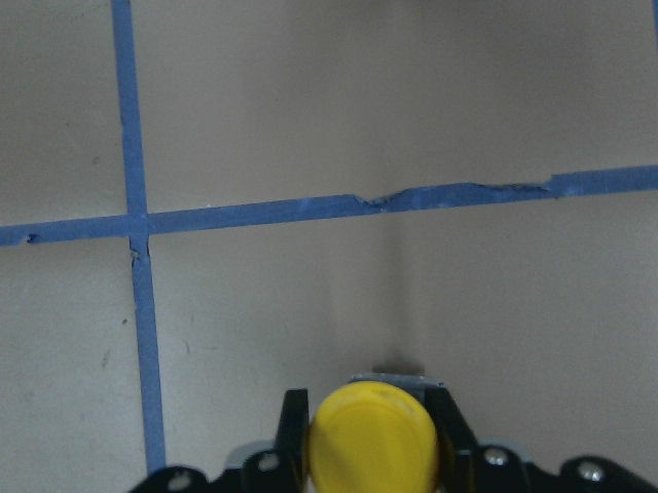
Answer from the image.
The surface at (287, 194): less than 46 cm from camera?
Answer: Yes.
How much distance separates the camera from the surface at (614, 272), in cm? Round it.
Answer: 19 cm.
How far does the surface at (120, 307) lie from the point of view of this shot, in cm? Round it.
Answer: 23 cm.
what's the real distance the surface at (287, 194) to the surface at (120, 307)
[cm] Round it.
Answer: 10 cm.
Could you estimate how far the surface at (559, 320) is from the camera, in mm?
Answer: 198 mm.
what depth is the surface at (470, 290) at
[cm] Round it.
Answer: 20 cm.
